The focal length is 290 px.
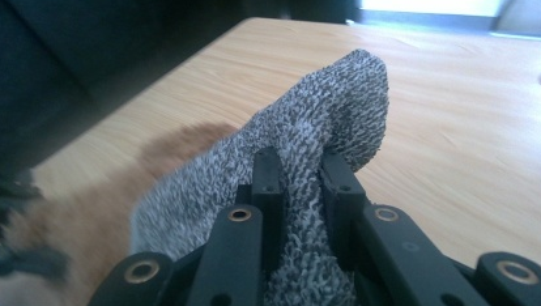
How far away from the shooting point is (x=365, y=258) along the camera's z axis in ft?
0.228

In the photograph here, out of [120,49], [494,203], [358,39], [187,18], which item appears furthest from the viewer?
[187,18]

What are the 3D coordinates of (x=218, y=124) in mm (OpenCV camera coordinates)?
(-71, -39, 391)

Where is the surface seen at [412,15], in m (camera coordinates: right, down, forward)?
(0.809, -0.787, 1.604)

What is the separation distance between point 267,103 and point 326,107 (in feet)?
1.013

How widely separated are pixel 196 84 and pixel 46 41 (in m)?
0.776

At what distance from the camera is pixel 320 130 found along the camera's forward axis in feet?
0.307

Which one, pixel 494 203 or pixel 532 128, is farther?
pixel 532 128

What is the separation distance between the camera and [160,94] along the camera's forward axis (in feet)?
1.629

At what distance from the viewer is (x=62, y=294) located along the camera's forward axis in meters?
0.266

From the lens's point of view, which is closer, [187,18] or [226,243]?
[226,243]

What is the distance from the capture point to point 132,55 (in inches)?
43.41

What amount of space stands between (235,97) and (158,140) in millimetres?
128

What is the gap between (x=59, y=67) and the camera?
96.2cm

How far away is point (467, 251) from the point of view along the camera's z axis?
0.208 metres

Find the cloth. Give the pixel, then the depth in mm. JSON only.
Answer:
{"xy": [322, 134], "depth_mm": 94}

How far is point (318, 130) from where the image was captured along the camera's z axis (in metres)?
0.093

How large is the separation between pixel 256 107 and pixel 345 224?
13.15 inches
